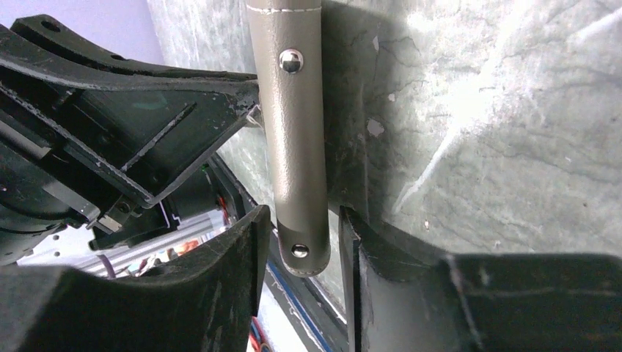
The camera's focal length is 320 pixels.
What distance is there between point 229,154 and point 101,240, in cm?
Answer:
17.1 centimetres
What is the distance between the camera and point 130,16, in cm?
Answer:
54.6 centimetres
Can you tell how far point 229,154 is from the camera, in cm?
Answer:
35.1 centimetres
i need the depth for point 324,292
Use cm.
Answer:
22.3 centimetres
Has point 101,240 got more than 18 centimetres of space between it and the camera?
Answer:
yep
